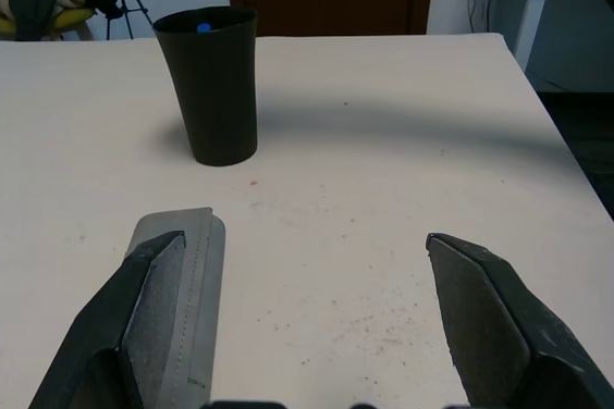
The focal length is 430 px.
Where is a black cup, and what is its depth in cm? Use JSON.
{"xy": [208, 44], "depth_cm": 29.9}
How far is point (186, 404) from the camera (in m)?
0.18
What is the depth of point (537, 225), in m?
0.27
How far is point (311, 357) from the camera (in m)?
0.21
